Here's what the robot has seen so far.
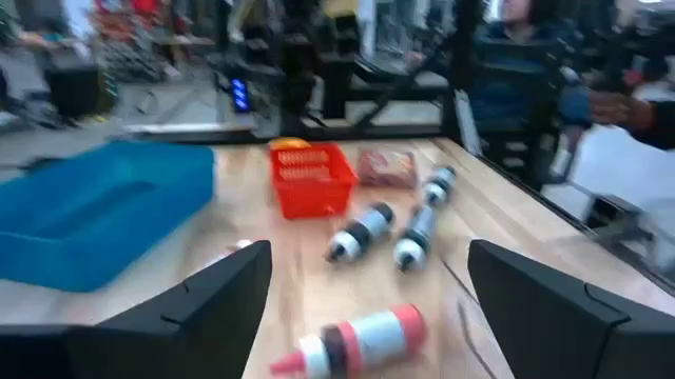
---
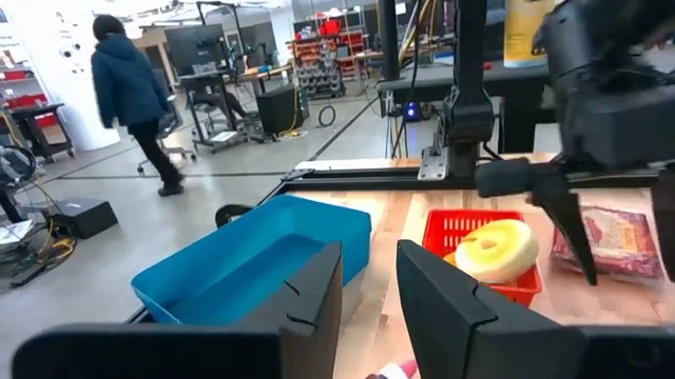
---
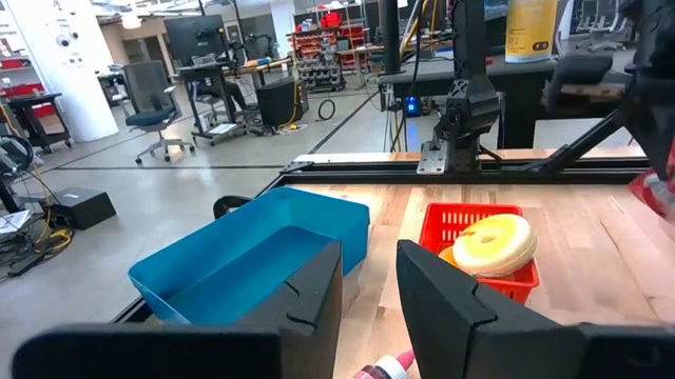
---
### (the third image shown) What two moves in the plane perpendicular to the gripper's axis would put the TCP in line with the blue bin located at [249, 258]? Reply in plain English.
Correction is 14.5 cm to the left and 20.7 cm down.

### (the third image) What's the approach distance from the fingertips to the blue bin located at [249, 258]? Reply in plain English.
About 34.2 cm, forward only.

